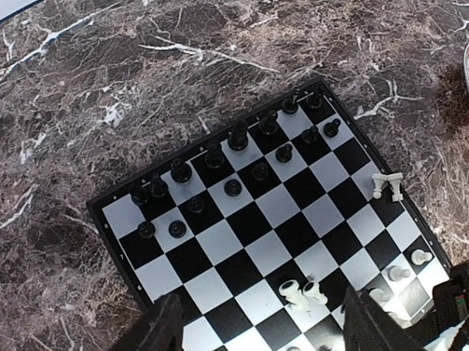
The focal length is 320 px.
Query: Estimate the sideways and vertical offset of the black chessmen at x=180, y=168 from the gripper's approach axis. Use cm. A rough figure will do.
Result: The gripper should go 7 cm left and 5 cm down.
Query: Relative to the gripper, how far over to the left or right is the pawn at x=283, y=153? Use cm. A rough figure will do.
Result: From here, 2 cm right.
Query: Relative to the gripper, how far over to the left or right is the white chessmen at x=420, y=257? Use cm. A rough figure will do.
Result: From here, 16 cm right.
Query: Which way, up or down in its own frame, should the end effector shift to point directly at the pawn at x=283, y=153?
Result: In the gripper's frame, pointing straight at the pawn at x=283, y=153 requires the gripper to move down.
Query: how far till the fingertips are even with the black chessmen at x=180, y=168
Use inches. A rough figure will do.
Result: Still 7 in.
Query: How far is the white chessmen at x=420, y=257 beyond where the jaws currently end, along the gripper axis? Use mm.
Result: Approx. 145 mm.
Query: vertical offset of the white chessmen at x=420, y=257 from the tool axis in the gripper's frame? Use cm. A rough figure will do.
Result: Move 13 cm down.
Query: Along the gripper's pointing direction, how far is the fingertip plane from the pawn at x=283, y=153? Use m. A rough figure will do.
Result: 0.21 m or so.
